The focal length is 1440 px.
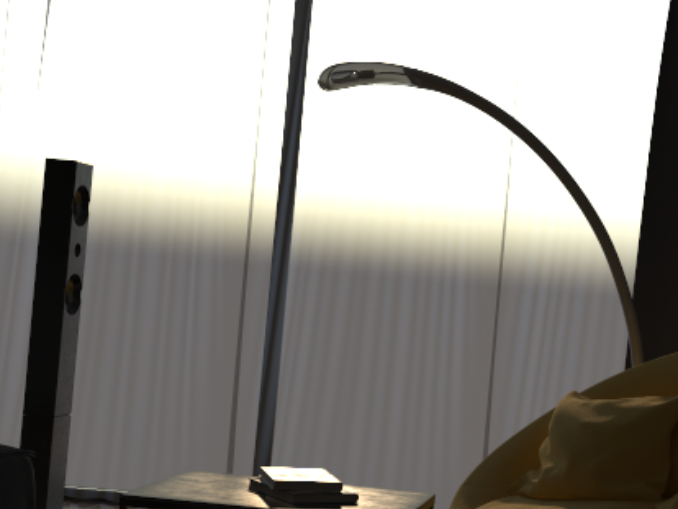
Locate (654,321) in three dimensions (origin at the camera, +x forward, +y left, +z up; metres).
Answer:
(5.86, -1.29, -0.28)

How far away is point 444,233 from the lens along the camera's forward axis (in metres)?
6.36

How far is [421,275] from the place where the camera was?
636cm

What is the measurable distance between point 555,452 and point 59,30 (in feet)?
10.4

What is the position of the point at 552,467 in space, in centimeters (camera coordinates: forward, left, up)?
(446, -66, -67)

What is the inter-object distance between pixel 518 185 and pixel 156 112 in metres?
1.57

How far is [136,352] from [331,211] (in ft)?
3.36

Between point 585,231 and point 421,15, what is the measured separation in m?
1.17

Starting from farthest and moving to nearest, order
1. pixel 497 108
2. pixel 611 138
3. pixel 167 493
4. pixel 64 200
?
pixel 611 138 → pixel 497 108 → pixel 64 200 → pixel 167 493

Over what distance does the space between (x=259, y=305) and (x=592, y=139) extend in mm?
1624

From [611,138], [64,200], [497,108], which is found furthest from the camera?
[611,138]

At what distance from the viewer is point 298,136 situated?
6.36m

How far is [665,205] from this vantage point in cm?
587

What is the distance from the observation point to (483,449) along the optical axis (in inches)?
247

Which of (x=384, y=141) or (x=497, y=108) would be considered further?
(x=384, y=141)

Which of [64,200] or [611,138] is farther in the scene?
[611,138]

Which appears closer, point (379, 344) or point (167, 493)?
point (167, 493)

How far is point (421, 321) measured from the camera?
6327 millimetres

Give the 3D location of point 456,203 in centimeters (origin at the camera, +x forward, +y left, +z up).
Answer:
(628, -51, 22)

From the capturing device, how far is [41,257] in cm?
344

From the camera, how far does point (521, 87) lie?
630 cm

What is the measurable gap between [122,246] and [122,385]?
23.7 inches

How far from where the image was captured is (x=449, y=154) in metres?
6.36
